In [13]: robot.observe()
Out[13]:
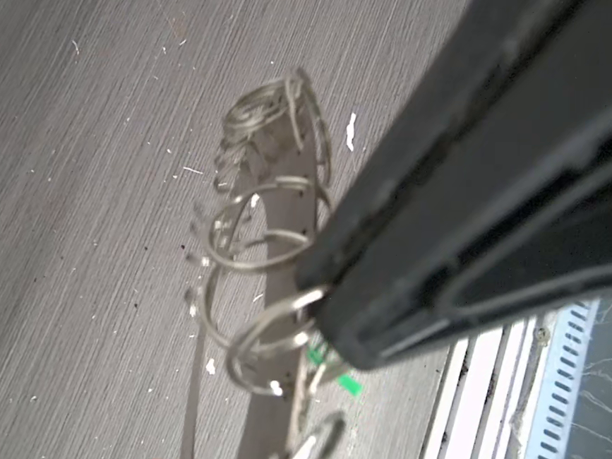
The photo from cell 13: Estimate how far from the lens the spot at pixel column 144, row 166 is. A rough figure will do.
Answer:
Close to 39 cm.
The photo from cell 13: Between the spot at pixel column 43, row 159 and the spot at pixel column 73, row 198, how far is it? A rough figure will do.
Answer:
Roughly 4 cm in a straight line.
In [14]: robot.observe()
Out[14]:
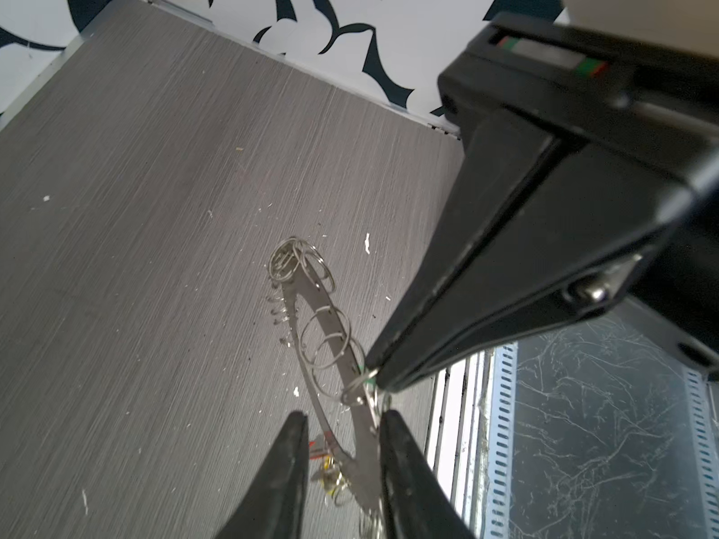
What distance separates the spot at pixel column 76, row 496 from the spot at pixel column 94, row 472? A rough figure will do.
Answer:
Roughly 2 cm.
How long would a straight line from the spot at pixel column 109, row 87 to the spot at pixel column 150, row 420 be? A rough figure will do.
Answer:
That's roughly 48 cm.
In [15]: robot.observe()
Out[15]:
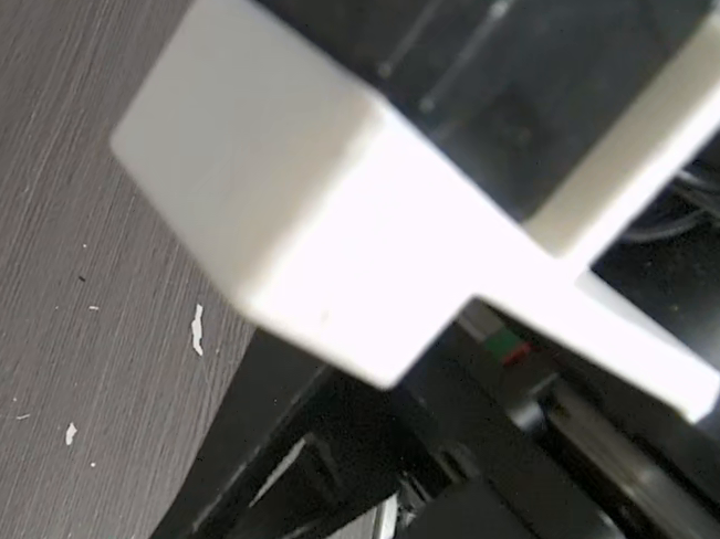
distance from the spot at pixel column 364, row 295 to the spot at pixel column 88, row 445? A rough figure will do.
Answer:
Estimated: 40 cm.
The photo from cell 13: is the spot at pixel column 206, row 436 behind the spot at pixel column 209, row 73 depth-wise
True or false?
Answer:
false
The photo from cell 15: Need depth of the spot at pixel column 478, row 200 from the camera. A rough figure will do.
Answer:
Looks like 7 cm.
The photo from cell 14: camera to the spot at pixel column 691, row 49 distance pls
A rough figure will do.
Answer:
That's 7 cm.
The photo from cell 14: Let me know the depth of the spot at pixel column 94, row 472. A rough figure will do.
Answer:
Looks like 32 cm.
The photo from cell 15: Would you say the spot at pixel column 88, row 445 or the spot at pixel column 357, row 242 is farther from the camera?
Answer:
I'd go with the spot at pixel column 88, row 445.
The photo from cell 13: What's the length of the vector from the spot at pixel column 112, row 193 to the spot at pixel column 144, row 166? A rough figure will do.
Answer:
About 3 cm apart.
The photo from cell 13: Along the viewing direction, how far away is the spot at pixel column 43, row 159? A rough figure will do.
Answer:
Depth: 37 cm.
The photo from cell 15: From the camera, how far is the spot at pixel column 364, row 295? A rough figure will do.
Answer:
7 cm from the camera.
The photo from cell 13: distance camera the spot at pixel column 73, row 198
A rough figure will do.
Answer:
The depth is 37 cm.
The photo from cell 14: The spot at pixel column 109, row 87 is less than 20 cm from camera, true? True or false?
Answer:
false
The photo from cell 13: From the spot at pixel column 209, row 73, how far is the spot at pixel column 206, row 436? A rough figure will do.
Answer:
Around 29 cm.
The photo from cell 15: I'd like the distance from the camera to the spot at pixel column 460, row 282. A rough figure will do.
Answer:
The camera is 8 cm from the spot at pixel column 460, row 282.
